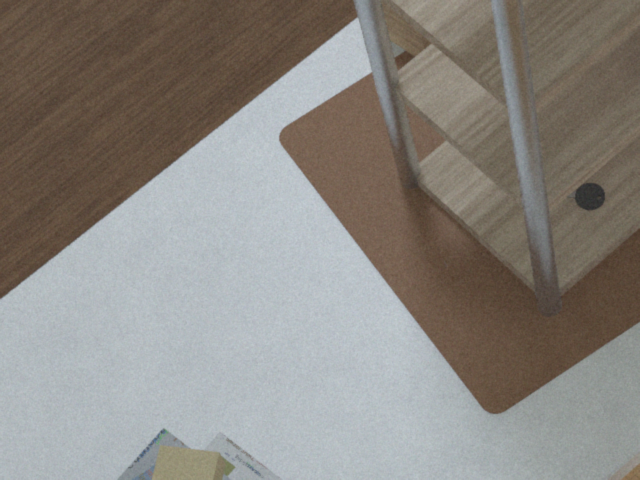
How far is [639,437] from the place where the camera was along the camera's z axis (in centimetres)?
167.3

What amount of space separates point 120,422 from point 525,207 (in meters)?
0.422

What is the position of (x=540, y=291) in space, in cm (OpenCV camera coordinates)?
(18.6, 4.3, 169.8)

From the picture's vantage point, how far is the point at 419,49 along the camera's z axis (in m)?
1.867

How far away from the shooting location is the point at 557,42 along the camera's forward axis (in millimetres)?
1493

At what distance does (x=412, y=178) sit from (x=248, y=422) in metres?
0.265

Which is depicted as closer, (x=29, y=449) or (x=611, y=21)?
(x=611, y=21)

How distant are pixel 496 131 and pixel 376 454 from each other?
11.52 inches

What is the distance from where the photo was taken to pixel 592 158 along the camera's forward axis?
63.58 inches

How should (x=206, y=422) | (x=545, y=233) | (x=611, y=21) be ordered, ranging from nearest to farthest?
(x=611, y=21)
(x=545, y=233)
(x=206, y=422)

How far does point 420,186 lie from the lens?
1816mm

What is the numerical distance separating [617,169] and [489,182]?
0.113 meters

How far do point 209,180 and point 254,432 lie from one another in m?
0.260

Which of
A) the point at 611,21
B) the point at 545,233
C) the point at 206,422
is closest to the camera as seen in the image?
the point at 611,21

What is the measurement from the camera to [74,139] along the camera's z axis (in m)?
2.167

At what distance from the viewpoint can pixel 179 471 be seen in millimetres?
1589

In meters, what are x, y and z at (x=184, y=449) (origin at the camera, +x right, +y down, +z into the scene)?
(-0.107, 0.166, 1.597)

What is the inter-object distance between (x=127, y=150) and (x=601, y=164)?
76.4cm

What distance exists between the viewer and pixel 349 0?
234.3cm

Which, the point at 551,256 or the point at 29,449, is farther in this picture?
the point at 29,449

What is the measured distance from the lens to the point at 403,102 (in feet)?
5.600

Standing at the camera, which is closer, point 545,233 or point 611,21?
point 611,21

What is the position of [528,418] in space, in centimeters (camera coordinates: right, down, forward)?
(17.5, 15.0, 169.7)
